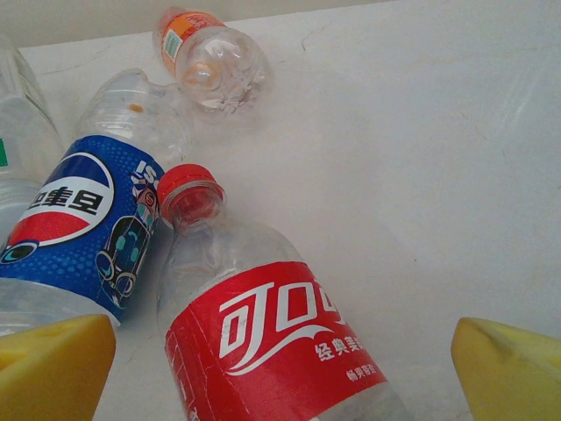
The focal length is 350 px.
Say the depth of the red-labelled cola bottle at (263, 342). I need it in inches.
3.6 inches
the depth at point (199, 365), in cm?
9.3 centimetres
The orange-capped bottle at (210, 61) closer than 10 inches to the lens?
Yes
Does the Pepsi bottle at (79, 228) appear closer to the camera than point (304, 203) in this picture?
Yes
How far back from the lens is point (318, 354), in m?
0.090 metres
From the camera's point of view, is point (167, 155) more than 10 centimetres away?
Yes
